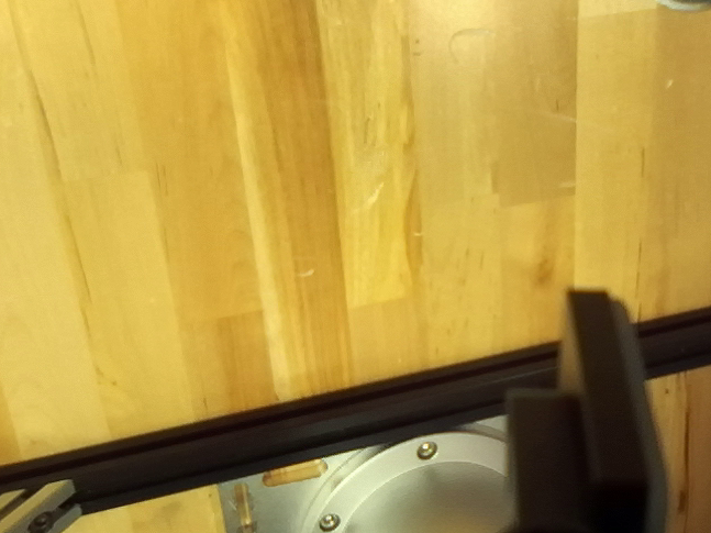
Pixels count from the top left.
Pixel x=340, y=280 appears at a camera distance of 0.493 m.
The camera sees pixel x=707, y=28 at a depth of 0.487 m.
The range from the camera to pixel x=380, y=31 is 0.454 m.
The z-distance from the camera to pixel x=98, y=341 is 0.477 m.
The camera sees pixel x=298, y=132 at a depth of 0.461 m.
In the real scene, pixel x=340, y=280 and pixel x=298, y=132 are separated by 0.068 m, point to point.
